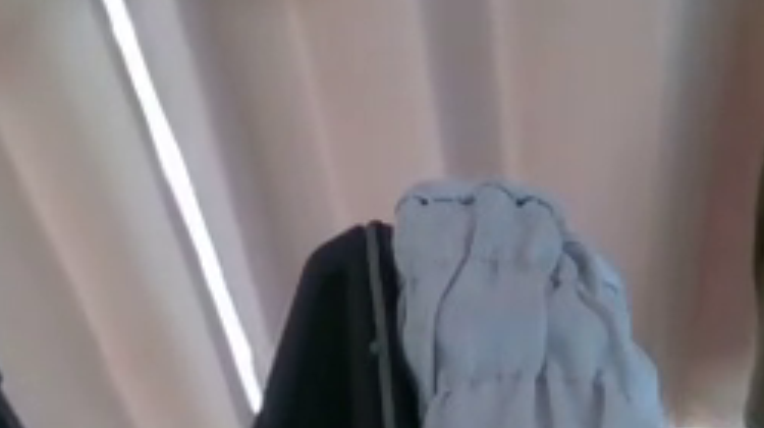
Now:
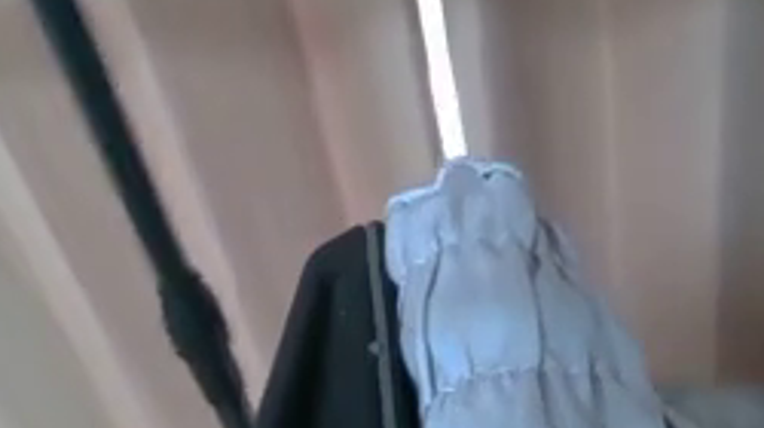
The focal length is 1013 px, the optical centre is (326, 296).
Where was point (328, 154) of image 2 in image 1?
[23, 191]
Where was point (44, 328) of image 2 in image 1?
out of view
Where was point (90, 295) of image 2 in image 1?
out of view
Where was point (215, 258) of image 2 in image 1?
out of view
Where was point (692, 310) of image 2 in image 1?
hidden
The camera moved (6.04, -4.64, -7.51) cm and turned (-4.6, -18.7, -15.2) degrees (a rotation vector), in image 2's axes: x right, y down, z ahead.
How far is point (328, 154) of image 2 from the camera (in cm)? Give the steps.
In image 1: (23, 191)
Lens distortion: small
Without the rotation = (23, 191) rotated by (4.6, 18.7, 15.2) degrees = (404, 82)
Shift in x = 404 − 328 = 76 px
Pixels from centre = 404 − 326 = 78 px
Depth = (focal length × move right − pixels from centre × move ahead) ÷ shift = (1013 × 6.04 − 78 × (-7.51)) ÷ 76 = (6118.52 − (-585.78)) ÷ 76 = 6704.3 ÷ 76 = 88.2 cm
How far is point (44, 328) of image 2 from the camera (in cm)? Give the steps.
In image 1: out of view, so can't triangulate
Depth ≈ 112.6 cm
